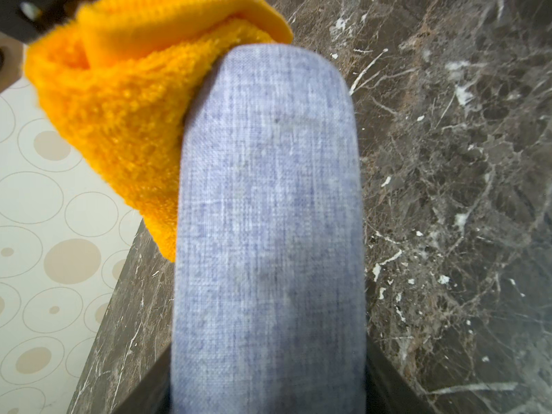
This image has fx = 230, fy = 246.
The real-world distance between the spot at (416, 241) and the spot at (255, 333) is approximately 160 mm.
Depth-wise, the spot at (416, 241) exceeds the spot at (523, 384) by 51 mm.
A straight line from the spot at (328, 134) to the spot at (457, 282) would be 149 mm long.
